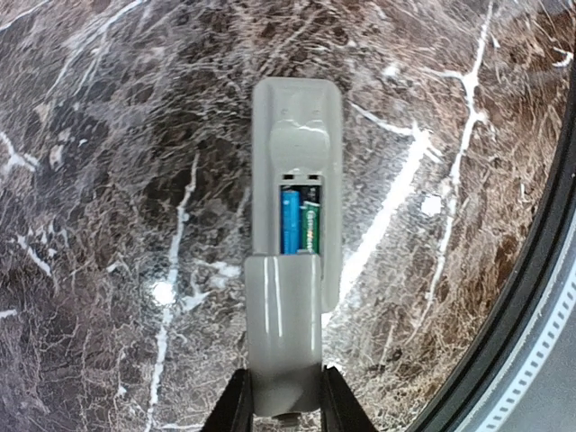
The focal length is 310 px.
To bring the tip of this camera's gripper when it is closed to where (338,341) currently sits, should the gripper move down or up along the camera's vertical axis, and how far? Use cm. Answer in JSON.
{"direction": "down", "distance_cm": 2.7}

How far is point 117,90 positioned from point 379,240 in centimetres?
18.9

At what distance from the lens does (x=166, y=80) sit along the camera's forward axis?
0.543 feet

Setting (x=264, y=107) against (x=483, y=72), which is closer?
(x=264, y=107)

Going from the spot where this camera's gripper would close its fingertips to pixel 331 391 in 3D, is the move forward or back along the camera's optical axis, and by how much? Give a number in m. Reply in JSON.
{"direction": "back", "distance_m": 0.017}

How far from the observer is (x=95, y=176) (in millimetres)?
166

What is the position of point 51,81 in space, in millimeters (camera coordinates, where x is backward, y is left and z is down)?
(-157, 157, -93)

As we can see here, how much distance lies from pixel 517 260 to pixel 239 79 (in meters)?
0.246

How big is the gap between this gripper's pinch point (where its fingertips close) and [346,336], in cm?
10.7

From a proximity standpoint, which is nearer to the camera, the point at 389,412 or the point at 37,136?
the point at 37,136

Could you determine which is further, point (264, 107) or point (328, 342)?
point (328, 342)

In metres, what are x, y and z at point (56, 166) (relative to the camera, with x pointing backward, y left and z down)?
(-0.163, 0.146, -0.033)

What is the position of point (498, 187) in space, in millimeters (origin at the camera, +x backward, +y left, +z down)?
(-190, -162, -22)

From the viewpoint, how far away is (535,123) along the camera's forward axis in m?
0.190

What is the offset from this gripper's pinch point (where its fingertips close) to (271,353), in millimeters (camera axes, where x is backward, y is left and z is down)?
(3, 5, -12)

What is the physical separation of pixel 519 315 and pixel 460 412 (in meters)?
0.102

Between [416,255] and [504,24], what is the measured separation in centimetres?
21.8

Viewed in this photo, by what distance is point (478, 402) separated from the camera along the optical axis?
205 mm

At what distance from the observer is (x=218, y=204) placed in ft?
0.573

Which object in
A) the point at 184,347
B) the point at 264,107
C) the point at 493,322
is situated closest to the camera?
the point at 264,107

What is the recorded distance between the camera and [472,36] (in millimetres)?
180

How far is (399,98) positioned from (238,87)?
0.333ft

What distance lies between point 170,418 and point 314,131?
217 mm

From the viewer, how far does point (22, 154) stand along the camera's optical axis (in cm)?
15.9

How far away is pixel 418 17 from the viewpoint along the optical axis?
0.175m

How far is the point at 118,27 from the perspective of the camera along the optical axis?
159 millimetres

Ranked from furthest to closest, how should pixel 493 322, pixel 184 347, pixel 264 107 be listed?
1. pixel 493 322
2. pixel 184 347
3. pixel 264 107
